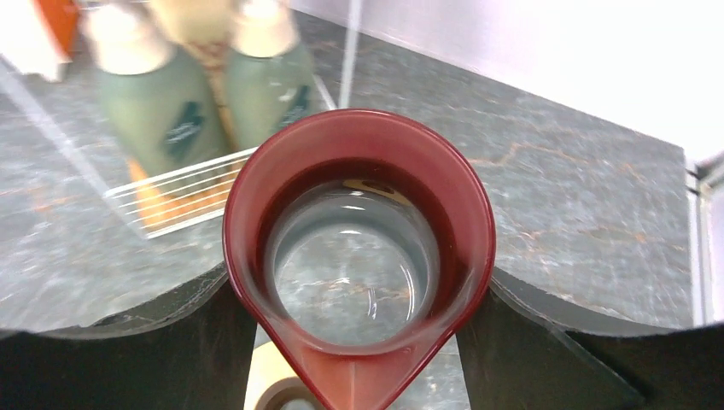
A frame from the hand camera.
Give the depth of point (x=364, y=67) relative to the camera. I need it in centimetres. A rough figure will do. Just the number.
49
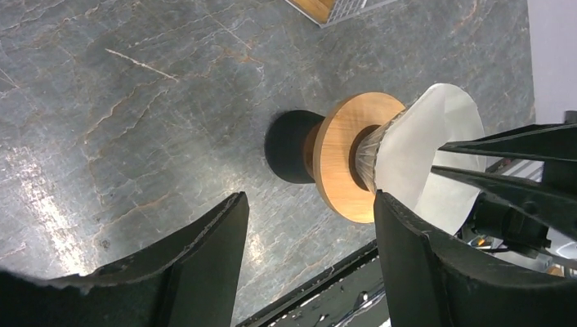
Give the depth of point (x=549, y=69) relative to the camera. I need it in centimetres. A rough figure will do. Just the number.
70
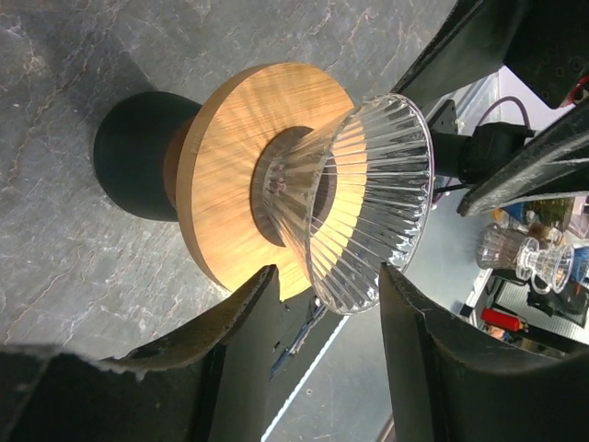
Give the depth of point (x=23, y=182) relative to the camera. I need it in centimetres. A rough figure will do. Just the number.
25
